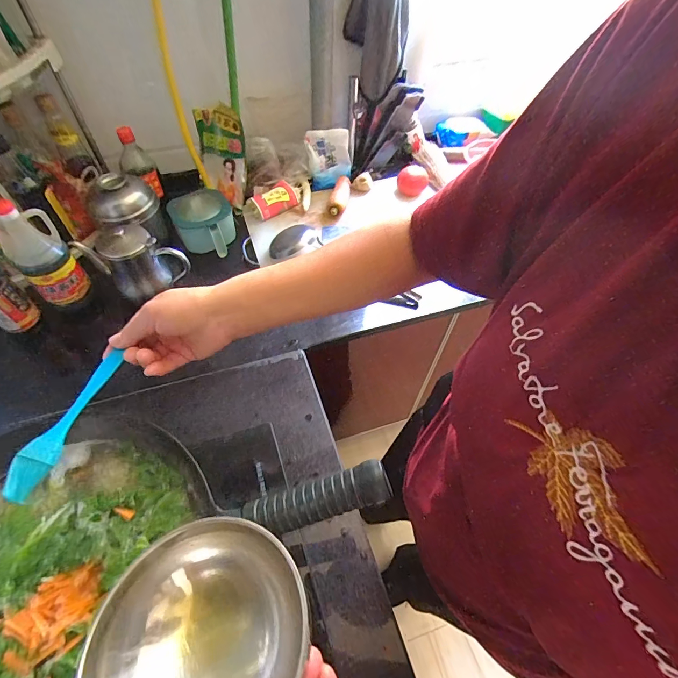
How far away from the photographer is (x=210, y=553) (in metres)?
0.259

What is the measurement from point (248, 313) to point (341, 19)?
795 mm

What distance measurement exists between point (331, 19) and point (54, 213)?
2.252 feet

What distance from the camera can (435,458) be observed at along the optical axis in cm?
39.2

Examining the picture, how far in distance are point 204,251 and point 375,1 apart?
0.644 meters

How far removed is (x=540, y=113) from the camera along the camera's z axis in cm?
24.5

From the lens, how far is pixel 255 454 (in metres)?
0.560

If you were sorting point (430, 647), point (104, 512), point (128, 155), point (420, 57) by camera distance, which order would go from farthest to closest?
point (430, 647), point (420, 57), point (128, 155), point (104, 512)

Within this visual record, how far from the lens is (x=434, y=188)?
96.2 centimetres

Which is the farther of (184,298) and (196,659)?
(184,298)

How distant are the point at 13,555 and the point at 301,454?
0.345 m

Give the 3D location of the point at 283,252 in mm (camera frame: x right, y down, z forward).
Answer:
(-118, -177, 759)

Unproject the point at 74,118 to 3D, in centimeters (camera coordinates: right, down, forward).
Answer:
(-55.0, -45.5, 75.4)

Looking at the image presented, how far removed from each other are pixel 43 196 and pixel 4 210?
0.160m

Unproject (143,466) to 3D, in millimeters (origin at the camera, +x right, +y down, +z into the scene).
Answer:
(-228, 150, 417)

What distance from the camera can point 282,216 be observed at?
0.871 metres

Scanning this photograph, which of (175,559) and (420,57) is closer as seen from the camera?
(175,559)

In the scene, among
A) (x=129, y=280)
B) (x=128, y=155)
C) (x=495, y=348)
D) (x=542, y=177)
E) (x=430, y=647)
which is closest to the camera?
(x=542, y=177)

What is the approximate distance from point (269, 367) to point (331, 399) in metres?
0.543

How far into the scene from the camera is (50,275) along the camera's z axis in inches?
25.05

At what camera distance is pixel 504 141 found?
0.842ft

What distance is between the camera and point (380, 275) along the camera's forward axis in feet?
1.209

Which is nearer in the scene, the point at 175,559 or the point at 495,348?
the point at 175,559
